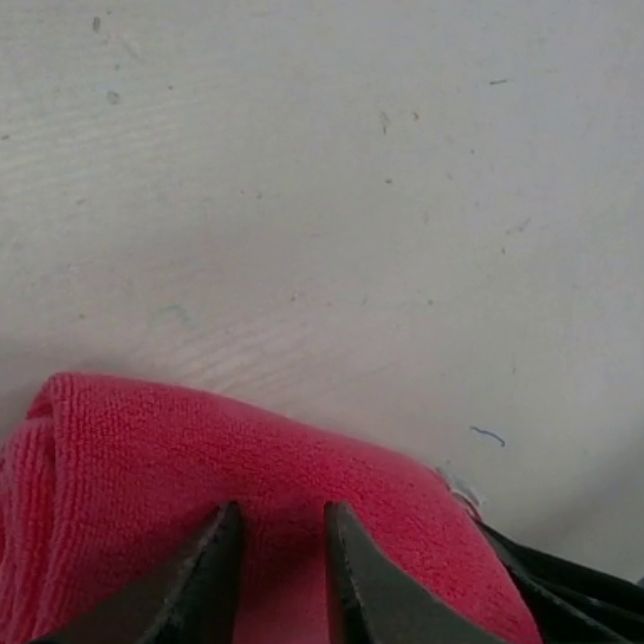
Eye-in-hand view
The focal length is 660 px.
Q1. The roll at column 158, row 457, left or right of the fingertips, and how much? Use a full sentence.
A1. The side-to-side move that centers the gripper on the roll at column 158, row 457 is 1.0in left.

